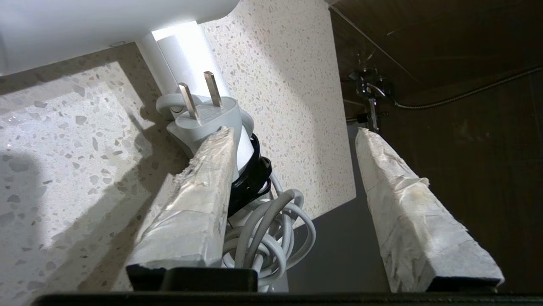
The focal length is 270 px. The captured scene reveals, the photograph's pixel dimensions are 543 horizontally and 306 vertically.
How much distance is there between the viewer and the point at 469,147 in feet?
3.29

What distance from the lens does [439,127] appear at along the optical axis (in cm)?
105.1

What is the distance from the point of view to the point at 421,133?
3.563ft

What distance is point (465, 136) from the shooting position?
100.6cm

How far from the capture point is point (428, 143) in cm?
107.6

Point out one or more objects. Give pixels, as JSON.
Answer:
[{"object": "speckled tabletop", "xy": [63, 140]}, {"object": "hair dryer", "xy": [106, 25]}]

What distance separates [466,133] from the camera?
100.3 centimetres

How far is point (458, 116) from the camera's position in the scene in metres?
1.01
